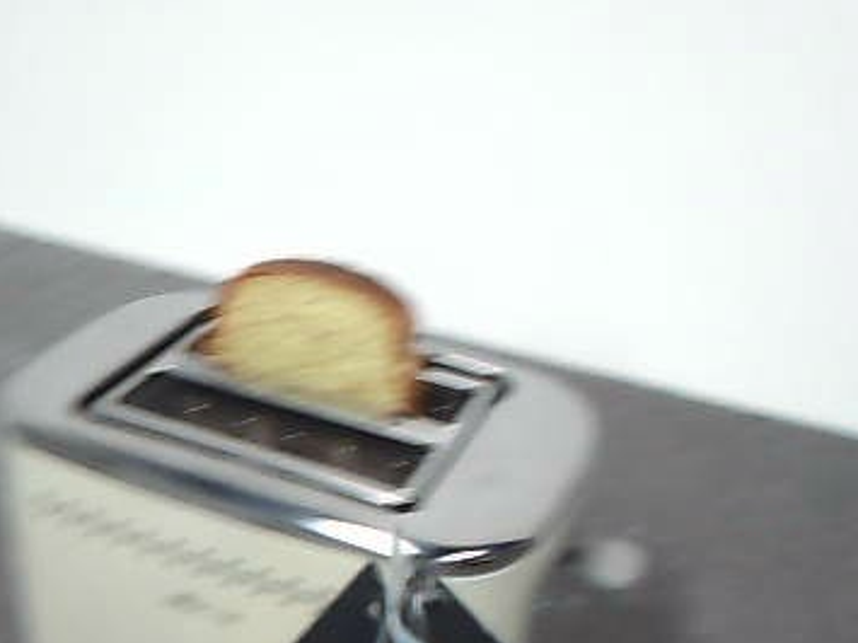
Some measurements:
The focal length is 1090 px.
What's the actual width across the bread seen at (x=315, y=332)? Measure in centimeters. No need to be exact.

6 centimeters

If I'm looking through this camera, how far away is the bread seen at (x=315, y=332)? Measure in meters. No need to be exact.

Looks like 0.49 meters.

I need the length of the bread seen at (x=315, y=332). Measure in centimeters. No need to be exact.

I'd put the bread seen at (x=315, y=332) at 10 centimeters.

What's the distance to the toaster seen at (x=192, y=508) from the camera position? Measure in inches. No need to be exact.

It's 17 inches away.

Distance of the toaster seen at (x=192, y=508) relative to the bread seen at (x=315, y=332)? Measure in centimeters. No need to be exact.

Looks like 11 centimeters.

